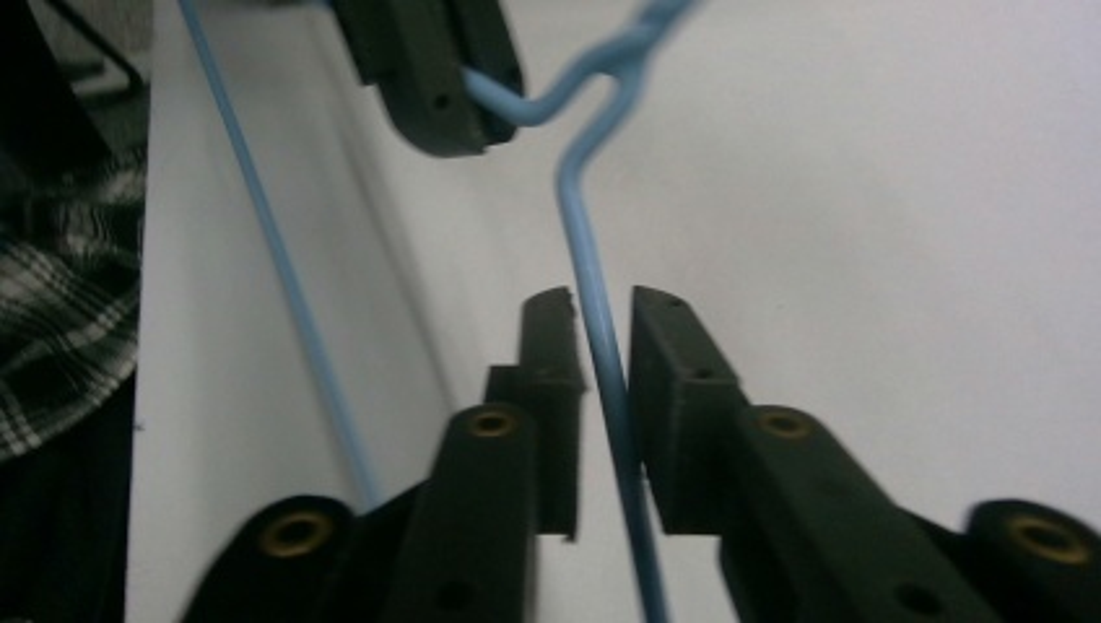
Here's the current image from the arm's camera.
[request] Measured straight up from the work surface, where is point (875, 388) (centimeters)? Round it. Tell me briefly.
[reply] Measured up from the work surface, point (875, 388) is at 0 cm.
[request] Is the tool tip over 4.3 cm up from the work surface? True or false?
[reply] true
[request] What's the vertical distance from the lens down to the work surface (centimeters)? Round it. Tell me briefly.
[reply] The camera is 21 cm above the work surface.
